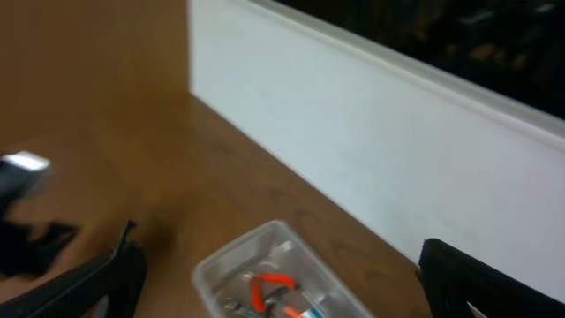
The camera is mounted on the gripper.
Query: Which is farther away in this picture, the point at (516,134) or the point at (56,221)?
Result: the point at (56,221)
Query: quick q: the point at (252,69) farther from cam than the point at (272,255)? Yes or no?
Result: yes
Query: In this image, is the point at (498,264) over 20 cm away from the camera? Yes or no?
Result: yes
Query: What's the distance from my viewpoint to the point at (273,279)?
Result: 55.3 cm
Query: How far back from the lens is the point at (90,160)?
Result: 72.8 cm
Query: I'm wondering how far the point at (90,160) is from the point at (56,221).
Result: 19.0 cm
